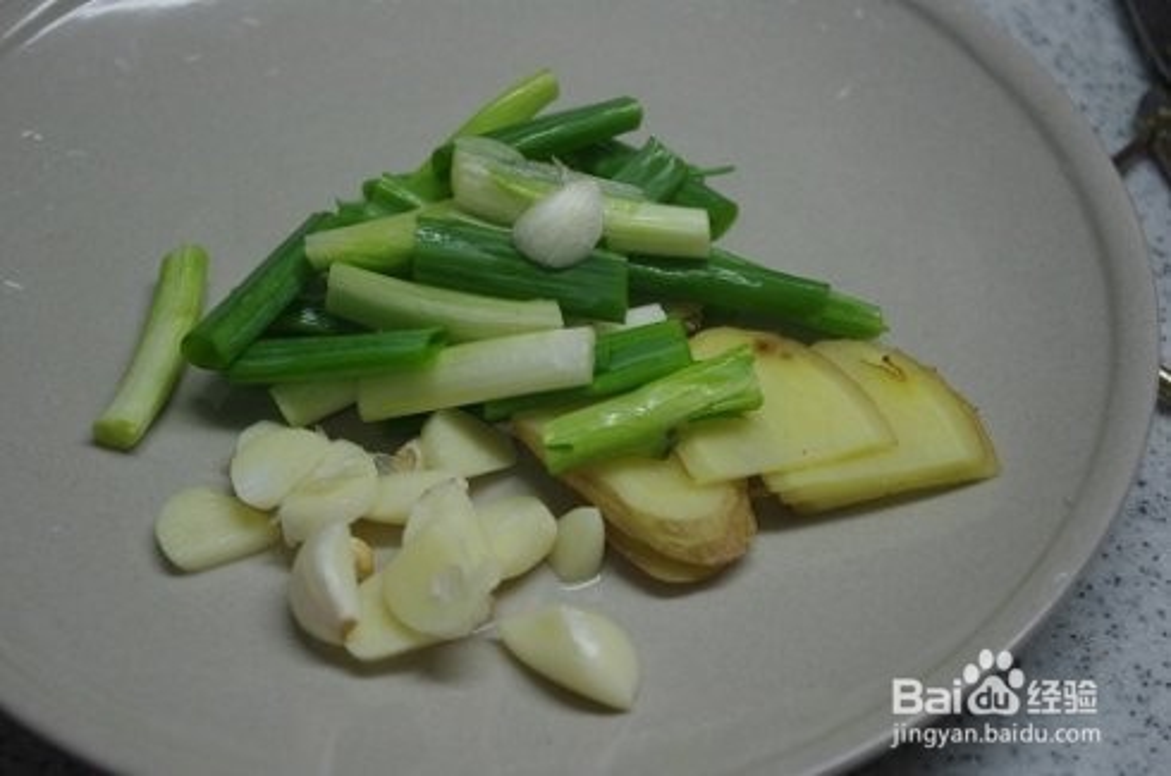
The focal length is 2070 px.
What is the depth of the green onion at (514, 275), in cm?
43.1
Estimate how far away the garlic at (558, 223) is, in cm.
42.7
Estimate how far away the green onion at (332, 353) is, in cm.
42.2
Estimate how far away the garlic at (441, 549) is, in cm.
39.2
